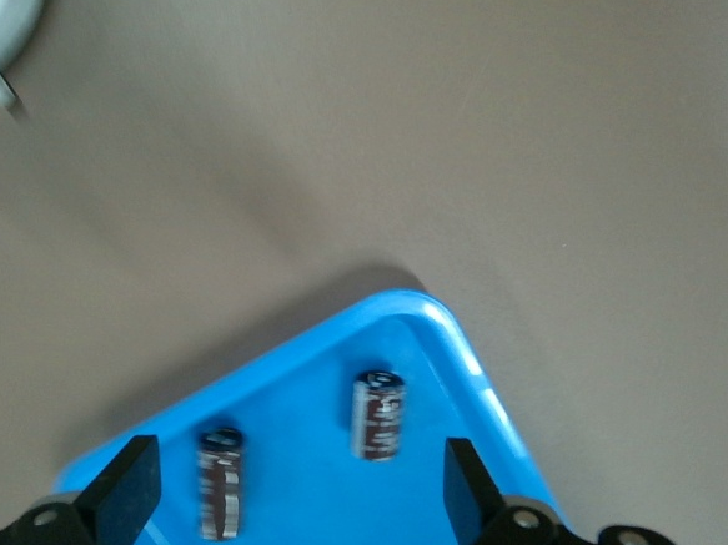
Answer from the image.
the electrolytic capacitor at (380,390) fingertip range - 11.6 cm
